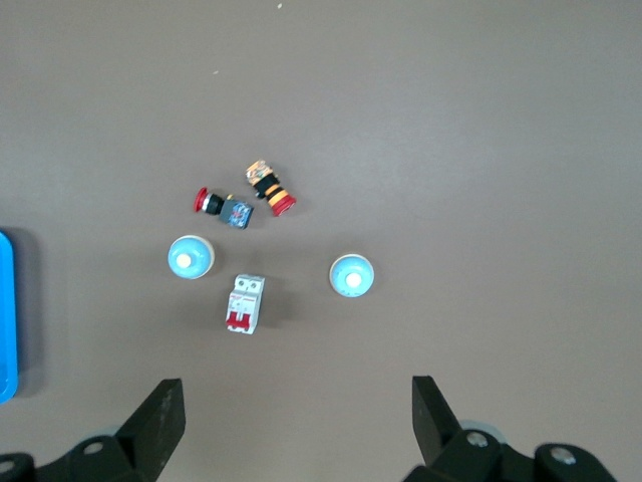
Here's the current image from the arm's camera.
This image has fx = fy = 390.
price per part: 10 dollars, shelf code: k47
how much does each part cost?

each part costs 10 dollars.

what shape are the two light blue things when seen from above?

round

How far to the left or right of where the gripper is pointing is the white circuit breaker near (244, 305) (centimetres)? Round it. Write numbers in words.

nine centimetres left

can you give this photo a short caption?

small parts on a grey surface

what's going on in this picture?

a few small objects are scattered on a plain grey surface, with black gripper fingers reaching in at the bottom and part of a blue item at the left edge.

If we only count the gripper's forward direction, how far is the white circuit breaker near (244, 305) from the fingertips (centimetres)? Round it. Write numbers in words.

thirty-five centimetres

